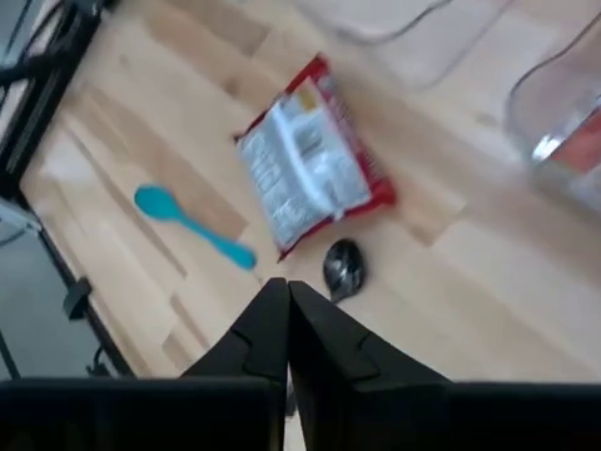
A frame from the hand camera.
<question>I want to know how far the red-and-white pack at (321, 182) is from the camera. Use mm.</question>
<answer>331 mm.</answer>
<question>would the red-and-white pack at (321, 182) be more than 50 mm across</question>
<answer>Yes.</answer>
